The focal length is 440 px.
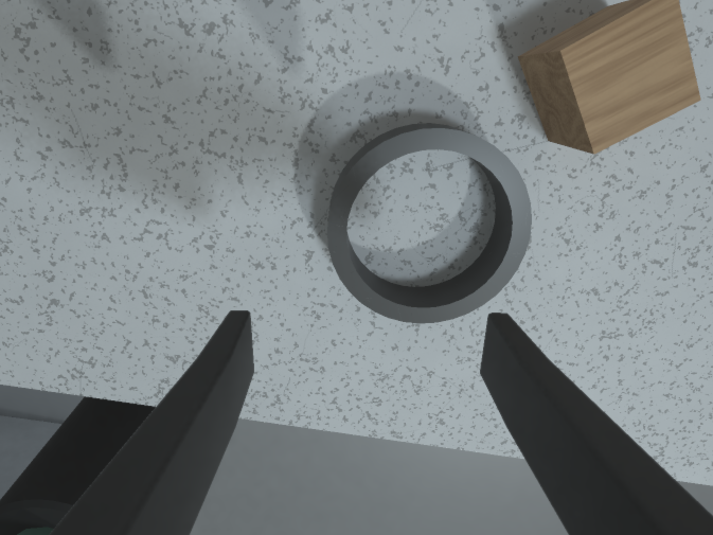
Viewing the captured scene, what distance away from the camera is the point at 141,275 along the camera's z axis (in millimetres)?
231

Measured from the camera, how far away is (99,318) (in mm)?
240

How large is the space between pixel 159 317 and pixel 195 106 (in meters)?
0.11

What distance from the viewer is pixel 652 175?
219 millimetres

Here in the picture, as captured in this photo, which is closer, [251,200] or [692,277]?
[251,200]

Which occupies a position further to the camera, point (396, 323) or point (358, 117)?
point (396, 323)

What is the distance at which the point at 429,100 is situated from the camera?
0.20 metres

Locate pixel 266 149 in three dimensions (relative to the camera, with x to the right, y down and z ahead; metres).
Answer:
(-0.043, -0.056, 0.208)

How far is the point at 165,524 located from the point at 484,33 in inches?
8.14

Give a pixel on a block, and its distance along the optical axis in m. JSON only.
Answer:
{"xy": [612, 73], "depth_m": 0.161}

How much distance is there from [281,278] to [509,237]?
0.382 ft

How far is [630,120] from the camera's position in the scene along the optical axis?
6.60 inches

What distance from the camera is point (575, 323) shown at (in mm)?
251

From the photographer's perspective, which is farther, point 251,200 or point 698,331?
point 698,331

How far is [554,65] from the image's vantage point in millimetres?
167

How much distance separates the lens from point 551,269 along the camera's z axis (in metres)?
0.24

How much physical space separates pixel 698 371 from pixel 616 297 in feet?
0.26

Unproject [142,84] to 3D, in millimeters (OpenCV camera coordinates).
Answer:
(-96, -82, 195)
